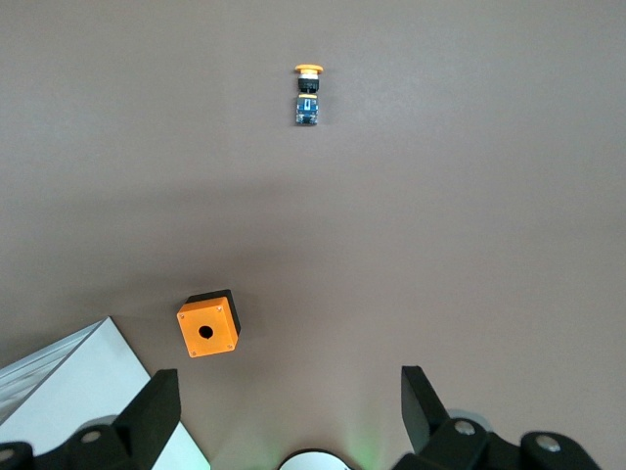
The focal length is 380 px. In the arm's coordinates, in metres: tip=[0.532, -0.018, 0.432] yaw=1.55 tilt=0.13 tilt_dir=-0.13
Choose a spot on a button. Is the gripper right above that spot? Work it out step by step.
Button: pixel (308, 92)
Going straight down, the gripper lands at: (309, 206)
Error right in the picture ≈ 0.002 m
Error up in the picture ≈ 0.162 m
Picture right, in the arm's axes = (cos(yaw), sin(yaw)) = (cos(1.55), sin(1.55)) = (0.021, 1.000)
Picture up, in the arm's axes = (-sin(yaw), cos(yaw)) = (-1.000, 0.021)
Move = error right · picture right + error up · picture up = 0.002 · (0.021, 1.000) + 0.162 · (-1.000, 0.021) = (-0.162, 0.005) m
Target = tip + move = (0.532, -0.018) + (-0.162, 0.005) = (0.370, -0.013) m
Distance to move = √((-0.162)² + 0.005²) = 0.162 m
Lined up (within 0.02 m)? 0.162 ≥ 0.02, so no
